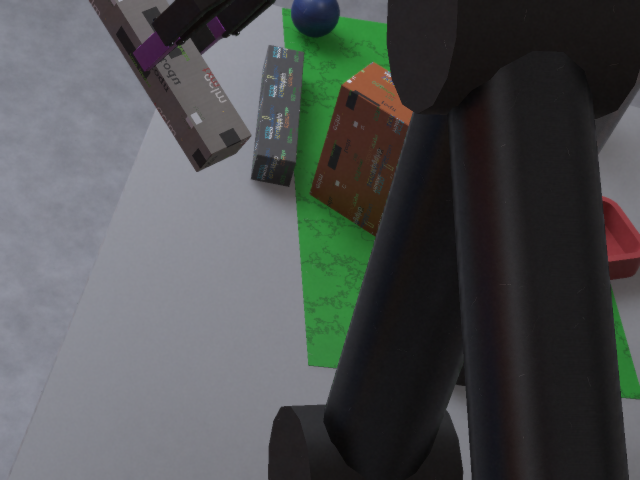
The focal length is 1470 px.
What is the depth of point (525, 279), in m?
0.77
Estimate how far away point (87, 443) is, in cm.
127.3
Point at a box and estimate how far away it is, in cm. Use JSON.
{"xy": [362, 148], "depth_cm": 149.8}
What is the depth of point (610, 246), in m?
1.62
